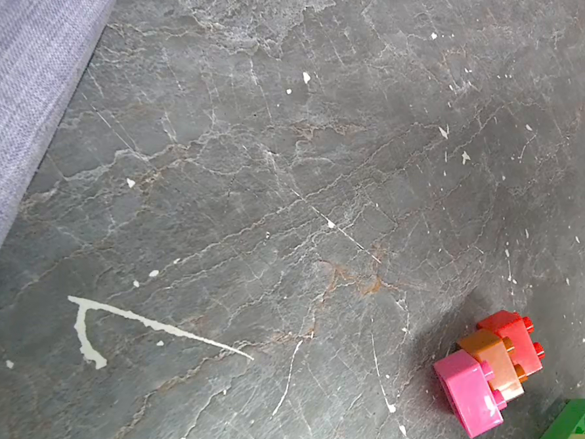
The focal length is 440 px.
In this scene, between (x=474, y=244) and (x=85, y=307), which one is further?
(x=474, y=244)

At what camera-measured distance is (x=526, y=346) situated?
0.229 m

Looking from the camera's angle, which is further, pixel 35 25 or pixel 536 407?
pixel 536 407

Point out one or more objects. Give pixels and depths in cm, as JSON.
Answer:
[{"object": "long green brick", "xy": [559, 438], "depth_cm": 25.3}]

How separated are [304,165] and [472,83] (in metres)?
0.188

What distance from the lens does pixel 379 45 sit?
0.290 metres

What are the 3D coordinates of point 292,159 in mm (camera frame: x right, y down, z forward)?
(2, -27, 228)

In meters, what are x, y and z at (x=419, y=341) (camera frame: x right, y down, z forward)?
(0.072, 0.064, 0.235)

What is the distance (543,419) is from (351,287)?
0.178 meters

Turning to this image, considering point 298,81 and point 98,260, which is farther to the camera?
point 298,81

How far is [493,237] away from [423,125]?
8.9cm

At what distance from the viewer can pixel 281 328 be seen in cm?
19.7

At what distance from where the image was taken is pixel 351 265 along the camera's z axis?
22.7 cm

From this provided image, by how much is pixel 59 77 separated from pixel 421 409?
20.4 cm

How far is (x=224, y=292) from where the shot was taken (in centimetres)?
19.0

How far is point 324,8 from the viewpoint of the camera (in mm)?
273

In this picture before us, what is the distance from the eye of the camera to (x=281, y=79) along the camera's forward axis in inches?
9.45

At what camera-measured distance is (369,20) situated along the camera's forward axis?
0.293m
